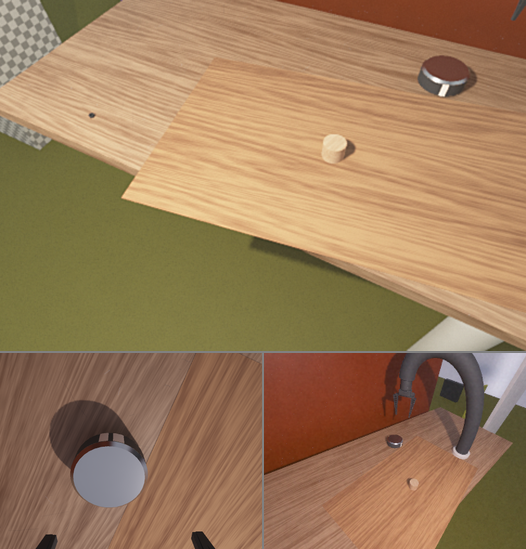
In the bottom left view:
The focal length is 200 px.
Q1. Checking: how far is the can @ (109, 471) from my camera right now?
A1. Roughly 8.3 in

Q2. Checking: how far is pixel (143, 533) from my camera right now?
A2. Roughly 11.7 in

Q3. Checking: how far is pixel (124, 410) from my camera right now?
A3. Roughly 8.8 in

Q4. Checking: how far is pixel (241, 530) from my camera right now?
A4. Roughly 12.1 in

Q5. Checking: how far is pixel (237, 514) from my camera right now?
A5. Roughly 11.6 in

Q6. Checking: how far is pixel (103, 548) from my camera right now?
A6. Roughly 12.0 in

